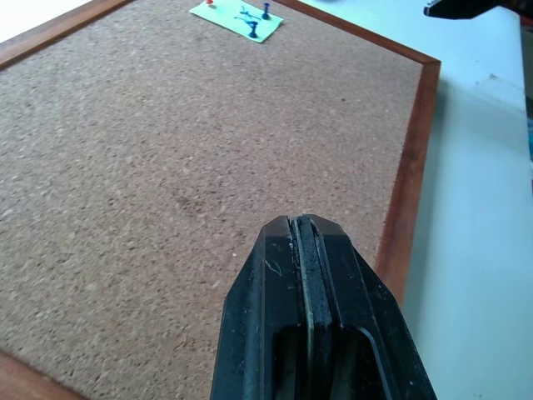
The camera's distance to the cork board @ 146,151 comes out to 191 mm.
